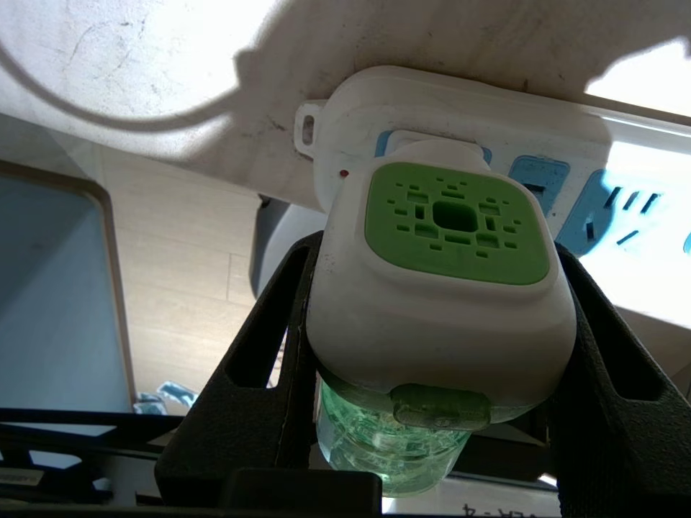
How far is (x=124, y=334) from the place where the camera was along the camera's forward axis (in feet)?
5.11

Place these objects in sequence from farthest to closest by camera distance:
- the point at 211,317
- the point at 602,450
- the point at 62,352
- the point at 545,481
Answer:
the point at 211,317 → the point at 62,352 → the point at 545,481 → the point at 602,450

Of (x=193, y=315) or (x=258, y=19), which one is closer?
(x=258, y=19)

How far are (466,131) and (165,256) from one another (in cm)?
129.9

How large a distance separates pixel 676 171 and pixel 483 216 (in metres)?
0.09

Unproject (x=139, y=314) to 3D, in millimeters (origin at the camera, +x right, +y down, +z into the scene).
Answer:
(-636, 172, 1510)

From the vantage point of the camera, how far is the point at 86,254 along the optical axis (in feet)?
3.89

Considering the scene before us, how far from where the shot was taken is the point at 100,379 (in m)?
1.47

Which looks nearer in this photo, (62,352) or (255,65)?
(255,65)

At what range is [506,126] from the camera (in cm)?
12.8

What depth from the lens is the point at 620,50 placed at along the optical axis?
5.49 inches

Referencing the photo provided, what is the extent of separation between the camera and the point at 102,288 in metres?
1.32

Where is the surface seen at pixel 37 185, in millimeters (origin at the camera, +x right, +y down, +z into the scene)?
(-718, -171, 1160)

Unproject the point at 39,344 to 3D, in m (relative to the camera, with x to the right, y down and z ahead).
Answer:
(-0.672, 0.189, 1.088)

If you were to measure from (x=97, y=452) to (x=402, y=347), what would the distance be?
329 mm

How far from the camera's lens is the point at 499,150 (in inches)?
5.18

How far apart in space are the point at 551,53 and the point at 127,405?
1.93 m

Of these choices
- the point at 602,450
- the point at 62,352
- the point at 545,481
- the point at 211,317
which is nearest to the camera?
the point at 602,450

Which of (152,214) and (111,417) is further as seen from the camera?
(152,214)

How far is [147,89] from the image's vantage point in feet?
0.55

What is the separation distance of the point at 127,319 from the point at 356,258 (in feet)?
5.33

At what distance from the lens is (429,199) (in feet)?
0.30

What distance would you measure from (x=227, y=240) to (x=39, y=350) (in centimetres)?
47.6
